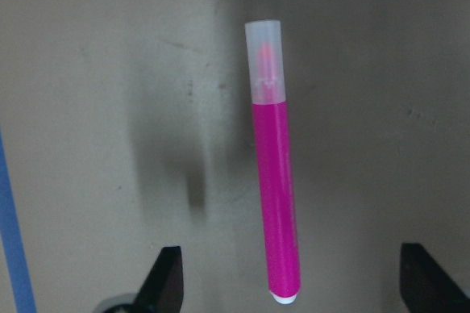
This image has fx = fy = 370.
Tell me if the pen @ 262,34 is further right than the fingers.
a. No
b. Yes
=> a. No
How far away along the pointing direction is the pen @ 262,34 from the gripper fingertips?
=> 0.012 m
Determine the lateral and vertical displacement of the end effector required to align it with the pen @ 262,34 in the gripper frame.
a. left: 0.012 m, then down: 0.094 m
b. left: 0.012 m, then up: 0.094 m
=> b. left: 0.012 m, then up: 0.094 m
